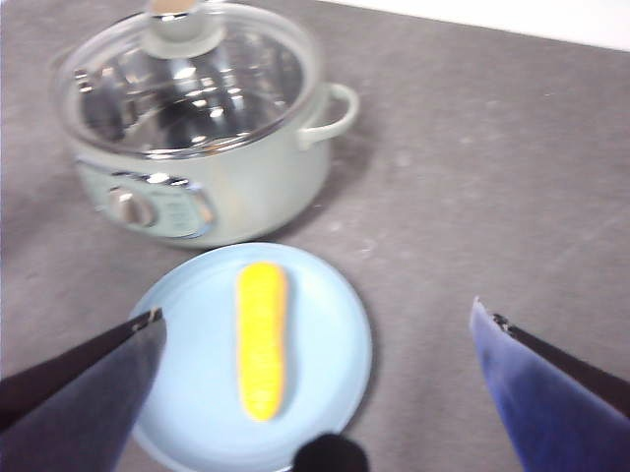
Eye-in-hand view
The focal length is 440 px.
When passing the smooth yellow-orange oblong corn over to the knob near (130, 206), does the object travel leftward in the photo?
Yes
Is it true or false that the smooth yellow-orange oblong corn lies on the side of the knob opposite the right?
False
If paint floods the photo upward from the bottom, does the smooth yellow-orange oblong corn stay clear of it longer than the knob?
No
